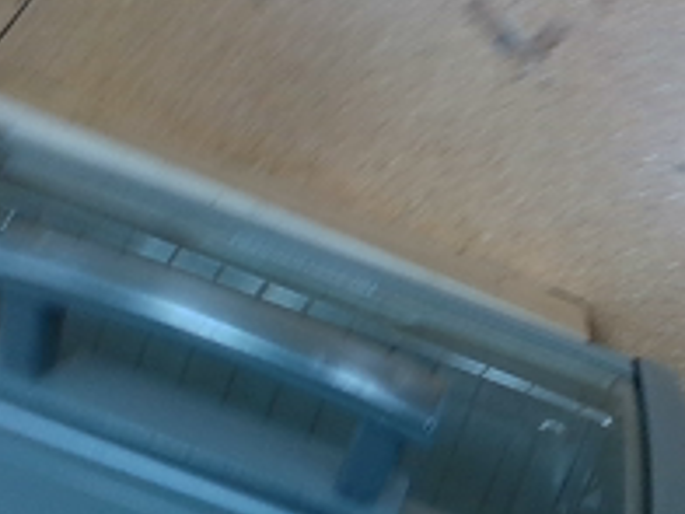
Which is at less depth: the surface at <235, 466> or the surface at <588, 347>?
surface at <235, 466>
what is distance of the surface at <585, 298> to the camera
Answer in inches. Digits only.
20.4
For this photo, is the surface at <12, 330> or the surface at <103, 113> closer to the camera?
surface at <12, 330>
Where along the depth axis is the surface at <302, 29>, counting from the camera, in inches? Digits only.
20.4
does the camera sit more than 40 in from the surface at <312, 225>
No.
